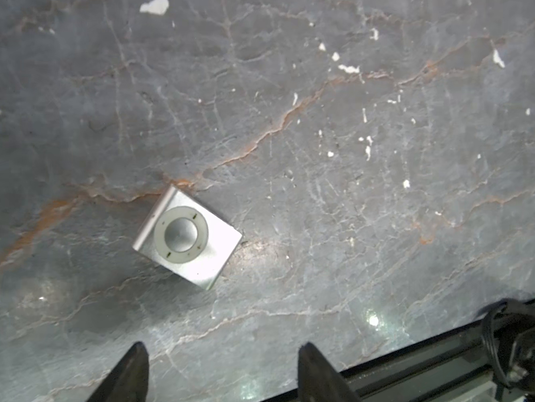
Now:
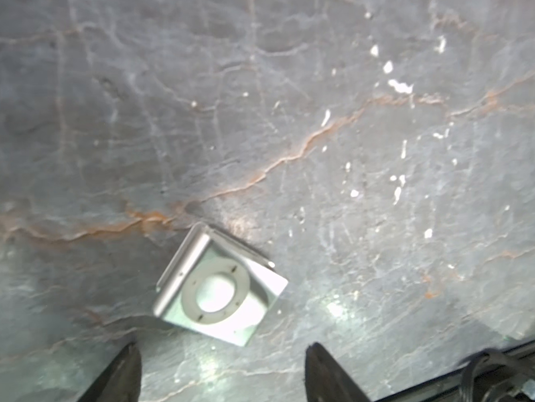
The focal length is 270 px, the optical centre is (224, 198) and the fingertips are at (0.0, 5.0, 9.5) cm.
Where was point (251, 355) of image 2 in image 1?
[270, 297]
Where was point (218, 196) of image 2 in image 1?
[225, 164]
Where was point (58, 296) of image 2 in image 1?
[124, 244]
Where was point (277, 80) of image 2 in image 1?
[254, 78]
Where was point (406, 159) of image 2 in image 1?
[368, 123]
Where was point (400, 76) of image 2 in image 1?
[346, 62]
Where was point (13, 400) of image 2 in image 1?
[98, 328]
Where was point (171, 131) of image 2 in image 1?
[186, 121]
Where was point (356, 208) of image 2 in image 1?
[334, 166]
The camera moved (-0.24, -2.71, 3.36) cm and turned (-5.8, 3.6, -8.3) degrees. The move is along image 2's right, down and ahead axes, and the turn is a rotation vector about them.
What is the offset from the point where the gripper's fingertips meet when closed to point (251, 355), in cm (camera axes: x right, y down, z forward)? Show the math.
Same point in image 1: (270, 297)
Lens distortion: small
With the camera's turn undone = (270, 297) rotated by (5.8, -3.6, 8.3) degrees = (239, 271)
Shift in y = 271 - 355 = -84 px
Pixels from centre = 271 - 198 = 73 px
Depth = (focal length * move down - pixels from centre * move ahead) / shift = (270 * (-2.71) - 73 * 3.36) / (-84) = (-731.7 - 245.28) / (-84) = -976.98 / (-84) = 11.6 cm
Right of the camera: about 1.2 cm
Down from the camera: about 6.3 cm
Offset = (right, down, depth) - fingertips = (1.2, 6.3, 11.6) - (0.0, 5.0, 9.5) = (1.2, 1.3, 2.1) cm
Is that point where the fingertips would close? no
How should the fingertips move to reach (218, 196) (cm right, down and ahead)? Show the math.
Same point in image 1: (225, 164)
Lens distortion: small
With the camera's turn undone = (225, 164) rotated by (5.8, -3.6, 8.3) degrees = (215, 135)
Shift in y = 135 - 196 = -61 px
Pixels from centre = 135 - 198 = -63 px
Depth = (focal length * move down - pixels from centre * move ahead) / shift = (270 * (-2.71) - (-63) * 3.36) / (-61) = (-731.7 - (-211.68)) / (-61) = -520.02 / (-61) = 8.5 cm
Right of the camera = (x - centre x) * depth / focal length = (218 - 224) * 8.5 / 270 = -0.2 cm
Down from the camera = (y - centre y) * depth / focal length = (196 - 198) * 8.5 / 270 = -0.1 cm
Offset = (right, down, depth) - fingertips = (-0.2, -0.1, 8.5) - (0.0, 5.0, 9.5) = (-0.2, -5.1, -1.0) cm
Is that point where the fingertips would close? no
